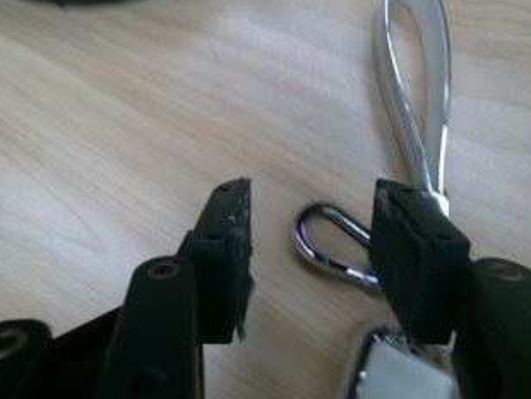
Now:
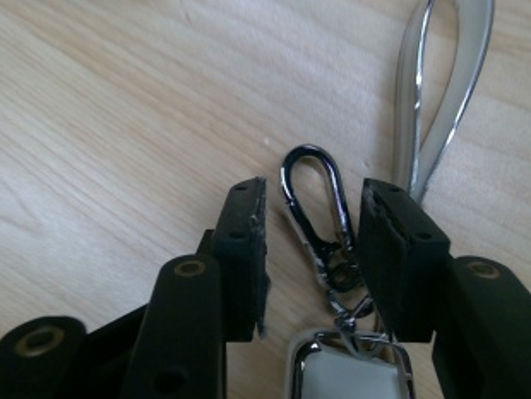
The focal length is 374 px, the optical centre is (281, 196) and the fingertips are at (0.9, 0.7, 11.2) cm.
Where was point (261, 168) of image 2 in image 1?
[288, 181]
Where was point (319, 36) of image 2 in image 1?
[331, 61]
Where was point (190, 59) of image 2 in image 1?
[221, 91]
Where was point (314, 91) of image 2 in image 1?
[330, 109]
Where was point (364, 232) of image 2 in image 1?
[377, 233]
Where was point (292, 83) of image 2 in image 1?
[310, 104]
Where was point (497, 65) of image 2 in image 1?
[497, 71]
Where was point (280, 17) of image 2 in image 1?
[295, 48]
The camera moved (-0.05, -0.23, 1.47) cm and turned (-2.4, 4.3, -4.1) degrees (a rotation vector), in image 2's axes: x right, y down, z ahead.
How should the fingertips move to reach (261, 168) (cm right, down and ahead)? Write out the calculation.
In image 1: (288, 181)
Lens distortion: small
Corrected for the turn = (288, 181) rotated by (2.4, -4.3, 4.1) degrees = (262, 165)
Parallax in y = 165 - 168 = -3 px, too small to triangulate
Estimated depth ≈ 11.9 cm
Right of the camera = (x - centre x) × depth / focal length = (261 - 281) × 11.9 / 374 = -0.6 cm
Down from the camera = (y - centre y) × depth / focal length = (168 - 196) × 11.9 / 374 = -0.9 cm
From the fingertips = (right, down, depth) - fingertips = (-0.6, -0.9, 11.9) - (0.9, 0.7, 11.2) = (-1.5, -1.6, 0.7) cm
Would closing now pinch that exact spot? maybe
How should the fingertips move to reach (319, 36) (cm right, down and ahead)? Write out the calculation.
In image 1: (331, 61)
Lens distortion: small
Corrected for the turn = (331, 61) rotated by (2.4, -4.3, 4.1) degrees = (313, 47)
Parallax in y = 47 - 36 = 11 px
Pixels from centre = 47 - 196 = -149 px
Depth = (focal length × move down - pixels from centre × move ahead) / parallax = (374 × (-0.23) - (-149) × 1.47) / 11 = (-86.02 - (-219.03)) / 11 = 133.01 / 11 = 12.1 cm
Right of the camera = (x - centre x) × depth / focal length = (319 - 281) × 12.1 / 374 = 1.2 cm
Down from the camera = (y - centre y) × depth / focal length = (36 - 196) × 12.1 / 374 = -5.2 cm
From the fingertips = (right, down, depth) - fingertips = (1.2, -5.2, 12.1) - (0.9, 0.7, 11.2) = (0.3, -5.9, 0.9) cm
Would closing now pinch that exact spot? no
